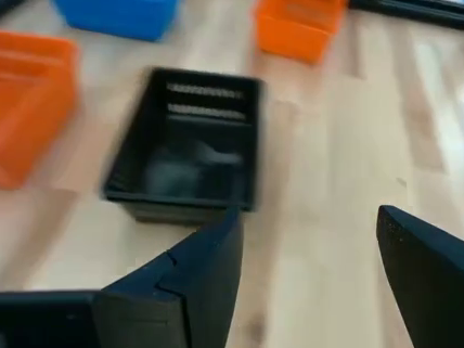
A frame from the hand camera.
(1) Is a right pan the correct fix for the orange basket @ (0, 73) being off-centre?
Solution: no
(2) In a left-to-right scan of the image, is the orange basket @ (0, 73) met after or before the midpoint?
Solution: before
